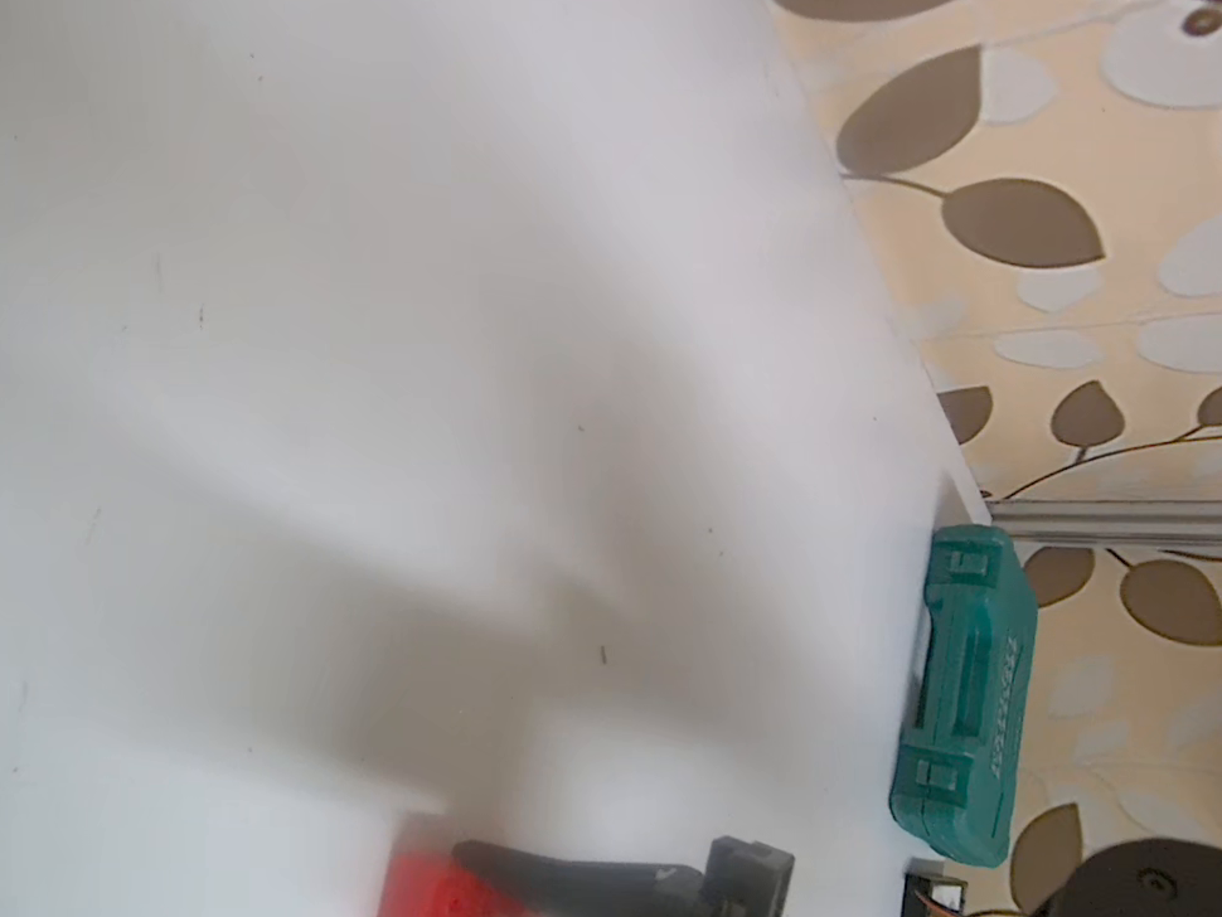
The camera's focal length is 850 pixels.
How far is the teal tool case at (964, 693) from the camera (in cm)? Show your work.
Actual size ≈ 24.8 cm
Edge pixels: (945, 857), (985, 527)
Size in pixels = sqrt((985 - 945)^2 + (857 - 527)^2) = 332 px
Distance = focal length * actual size / size in pixels = 850 * 24.8 / 332 = 63.5 cm
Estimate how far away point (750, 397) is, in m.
0.448
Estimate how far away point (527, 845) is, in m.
0.325
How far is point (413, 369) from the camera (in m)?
0.268
